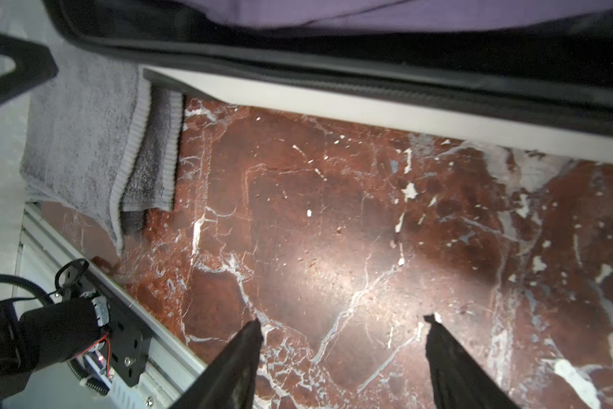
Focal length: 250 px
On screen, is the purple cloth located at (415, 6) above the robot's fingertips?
yes
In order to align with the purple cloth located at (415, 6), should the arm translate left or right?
right
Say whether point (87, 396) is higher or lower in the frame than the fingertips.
lower
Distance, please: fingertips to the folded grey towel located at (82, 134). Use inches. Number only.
15.6
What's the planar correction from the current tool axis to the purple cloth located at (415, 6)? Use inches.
1.6 to the right, 4.4 up
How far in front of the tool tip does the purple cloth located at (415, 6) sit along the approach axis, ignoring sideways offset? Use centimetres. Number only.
9.2
